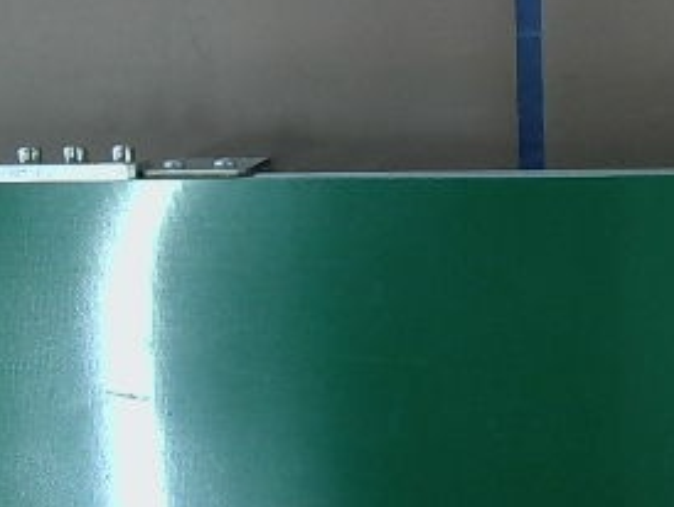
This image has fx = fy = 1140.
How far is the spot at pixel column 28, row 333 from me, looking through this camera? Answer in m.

approximately 0.370 metres

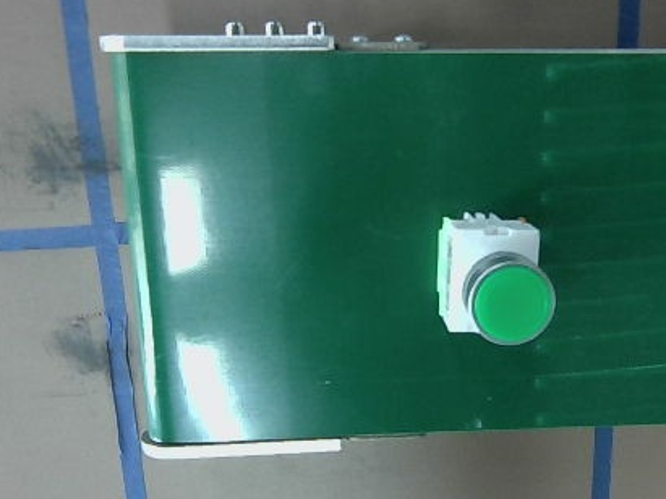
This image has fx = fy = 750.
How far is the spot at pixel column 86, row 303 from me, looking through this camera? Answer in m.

approximately 0.362 metres

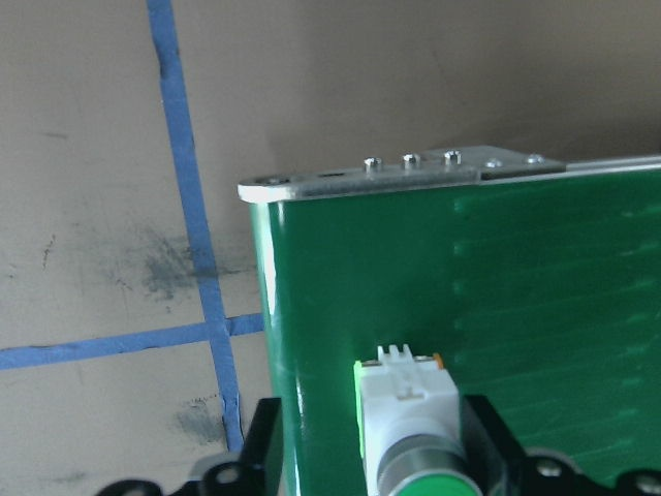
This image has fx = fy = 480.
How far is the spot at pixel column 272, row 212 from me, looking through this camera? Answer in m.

approximately 0.157 metres

